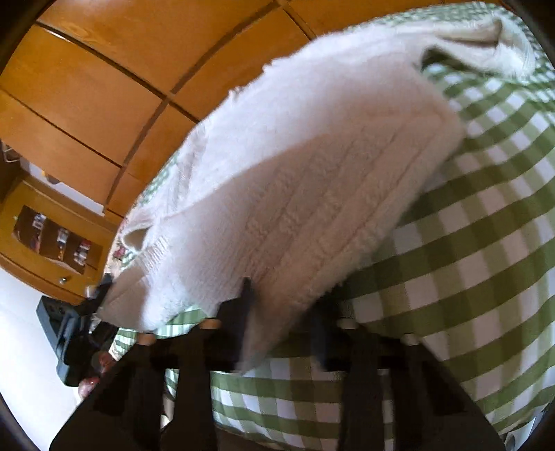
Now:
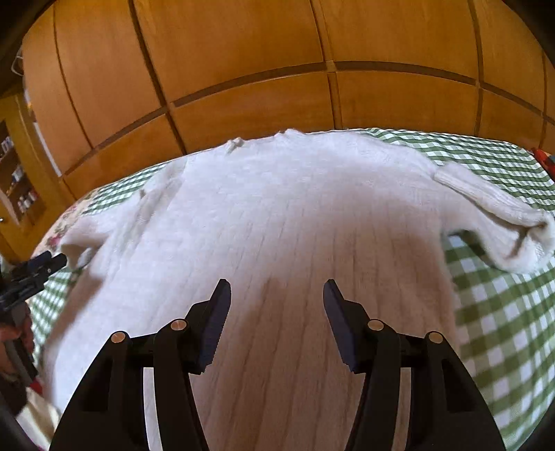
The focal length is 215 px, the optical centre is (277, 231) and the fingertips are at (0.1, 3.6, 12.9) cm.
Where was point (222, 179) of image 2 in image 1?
[238, 117]
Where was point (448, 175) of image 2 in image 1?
[406, 27]
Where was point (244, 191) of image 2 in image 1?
[256, 114]
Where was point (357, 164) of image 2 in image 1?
[334, 54]
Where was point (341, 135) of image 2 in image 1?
[315, 43]
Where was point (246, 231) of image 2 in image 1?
[271, 134]
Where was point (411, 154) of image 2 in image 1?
[372, 29]
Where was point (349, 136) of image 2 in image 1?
[321, 40]
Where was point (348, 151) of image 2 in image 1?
[323, 50]
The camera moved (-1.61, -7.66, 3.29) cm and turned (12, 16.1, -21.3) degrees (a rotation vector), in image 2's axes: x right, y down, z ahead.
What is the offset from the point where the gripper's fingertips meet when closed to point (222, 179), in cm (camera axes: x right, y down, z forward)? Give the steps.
Same point in image 1: (238, 117)
Lens distortion: too large to triangulate
Depth by eye: about 29.8 cm
Right of the camera: about -8.0 cm
Down from the camera: about -7.5 cm
From the fingertips = (right, down, depth) - fingertips = (-8.0, -7.5, 29.8) - (0.1, 3.6, 12.9) = (-8.1, -11.1, 16.9) cm
If I closed now, would that point be between the fingertips? no
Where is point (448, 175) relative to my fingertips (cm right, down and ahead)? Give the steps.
Same point in image 1: (406, 27)
Lens distortion: too large to triangulate
Depth by eye: about 18.5 cm
Right of the camera: about 19.9 cm
Down from the camera: about -6.6 cm
From the fingertips = (right, down, depth) - fingertips = (19.9, -6.6, 18.5) - (0.1, 3.6, 12.9) = (19.8, -10.2, 5.6) cm
If I closed now, would that point be between the fingertips? no
